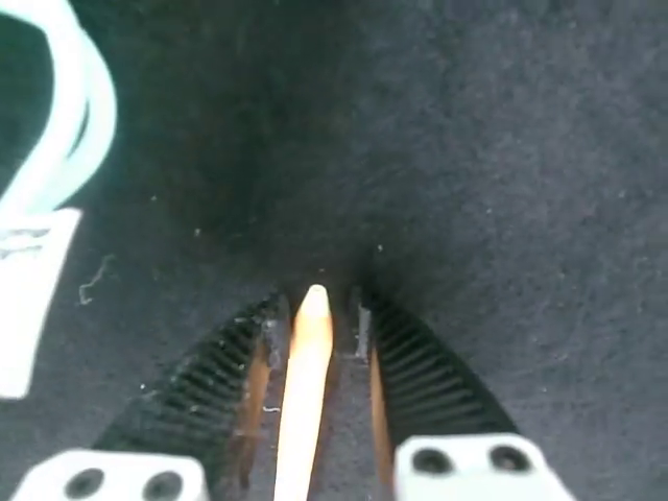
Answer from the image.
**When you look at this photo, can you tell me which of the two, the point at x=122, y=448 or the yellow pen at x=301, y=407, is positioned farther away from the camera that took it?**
The yellow pen at x=301, y=407.

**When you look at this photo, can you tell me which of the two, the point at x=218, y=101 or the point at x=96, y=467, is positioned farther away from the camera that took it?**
The point at x=218, y=101.

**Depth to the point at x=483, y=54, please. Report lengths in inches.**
Around 3.5in.

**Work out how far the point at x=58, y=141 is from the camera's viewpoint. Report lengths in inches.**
Around 4.0in.

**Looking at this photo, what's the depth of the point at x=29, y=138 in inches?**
Around 4.1in.

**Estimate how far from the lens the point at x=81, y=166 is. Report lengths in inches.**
Around 4.2in.

